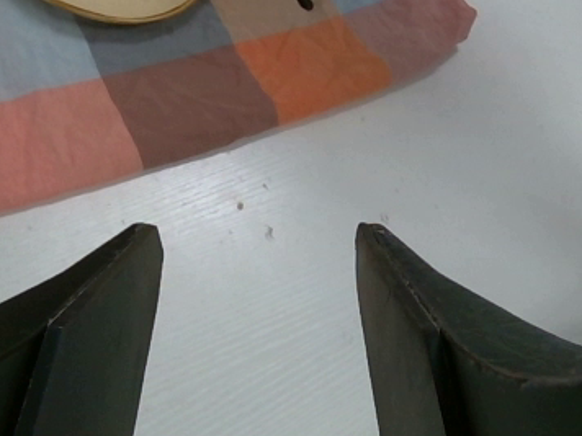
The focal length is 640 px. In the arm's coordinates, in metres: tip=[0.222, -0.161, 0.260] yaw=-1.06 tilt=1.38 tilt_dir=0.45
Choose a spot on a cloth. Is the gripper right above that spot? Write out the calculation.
Cloth: pixel (72, 103)
Going straight down, the gripper lands at: (138, 389)
Offset right in the picture ≈ -0.060 m
Offset up in the picture ≈ 0.178 m
Picture right, in the arm's axes = (cos(yaw), sin(yaw)) = (cos(-1.06), sin(-1.06)) = (0.489, -0.872)
Picture up, in the arm's axes = (-sin(yaw), cos(yaw)) = (0.872, 0.489)
Move = offset right × picture right + offset up × picture up = -0.060 × (0.489, -0.872) + 0.178 × (0.872, 0.489) = (0.126, 0.139) m
New position = tip + move = (0.222, -0.161) + (0.126, 0.139) = (0.348, -0.022) m
Distance to move = √(0.126² + 0.139²) = 0.188 m
Lined up (within 0.02 m)? 0.188 ≥ 0.02, so no
